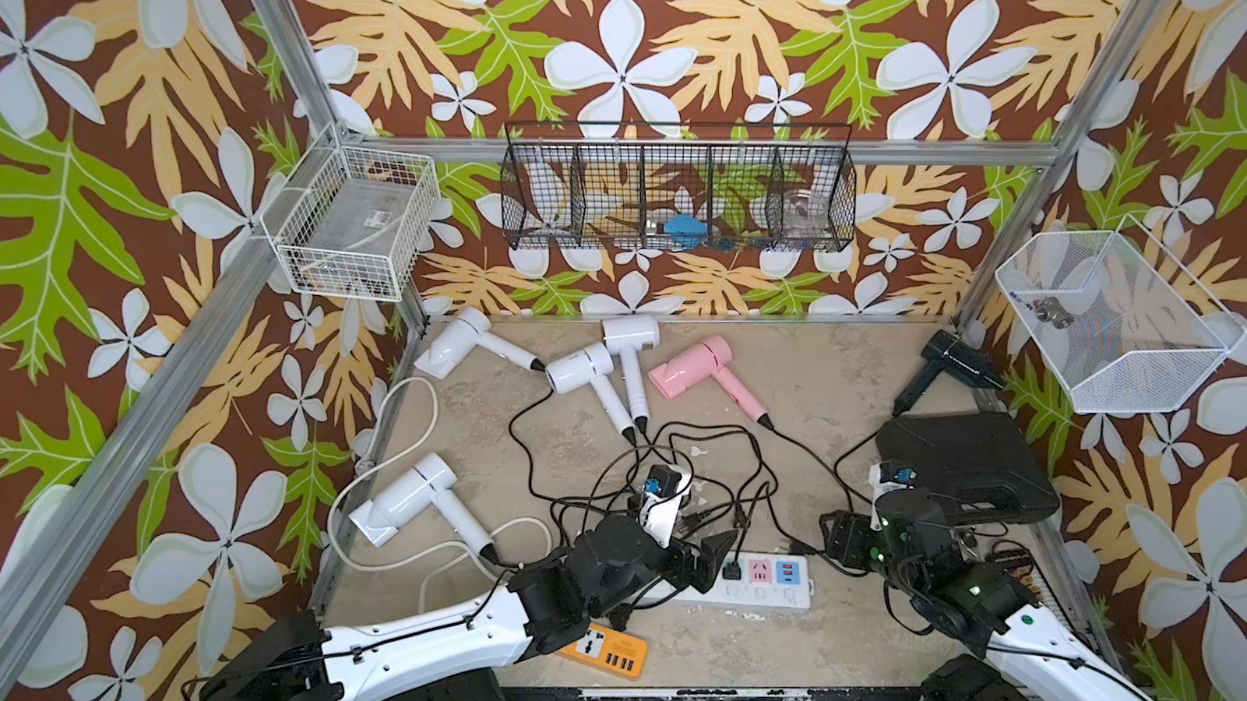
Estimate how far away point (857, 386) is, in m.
1.127
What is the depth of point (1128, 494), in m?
0.824
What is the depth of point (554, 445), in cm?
103.6
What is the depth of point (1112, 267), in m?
0.860
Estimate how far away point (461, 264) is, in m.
1.169
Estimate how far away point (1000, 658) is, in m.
0.545
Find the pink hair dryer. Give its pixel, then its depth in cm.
(706, 360), 109.4 cm
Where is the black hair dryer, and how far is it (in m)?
(945, 350), 1.110 m
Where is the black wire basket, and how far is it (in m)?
(696, 188), 0.988 m
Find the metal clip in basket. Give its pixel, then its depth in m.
(1050, 308), 0.874 m
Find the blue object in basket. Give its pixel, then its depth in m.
(689, 231), 0.957 m
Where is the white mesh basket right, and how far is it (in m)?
(1120, 324), 0.832 m
